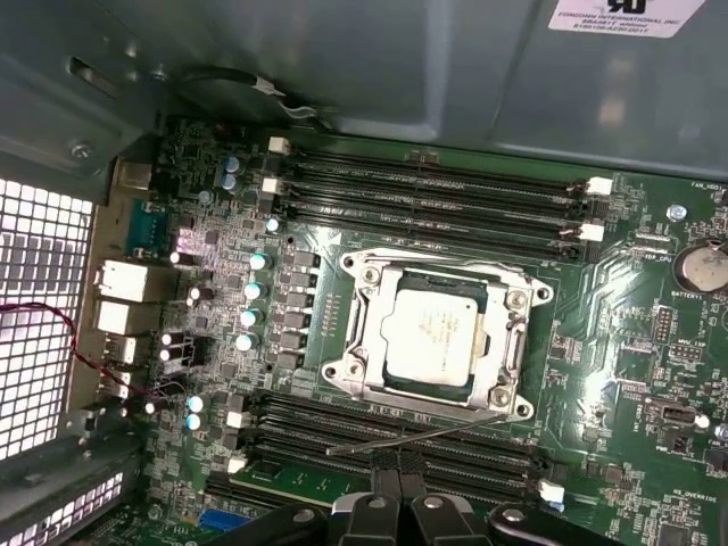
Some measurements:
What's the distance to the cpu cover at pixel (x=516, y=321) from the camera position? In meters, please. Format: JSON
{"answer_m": 0.208}
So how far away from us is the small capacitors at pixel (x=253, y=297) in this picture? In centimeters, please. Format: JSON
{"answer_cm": 22.4}
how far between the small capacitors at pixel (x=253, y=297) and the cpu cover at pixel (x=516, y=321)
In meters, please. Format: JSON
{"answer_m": 0.127}
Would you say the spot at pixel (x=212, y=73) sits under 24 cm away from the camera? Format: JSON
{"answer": true}
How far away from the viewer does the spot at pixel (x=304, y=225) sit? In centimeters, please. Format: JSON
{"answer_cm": 22.9}
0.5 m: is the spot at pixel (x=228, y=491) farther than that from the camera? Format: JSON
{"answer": false}
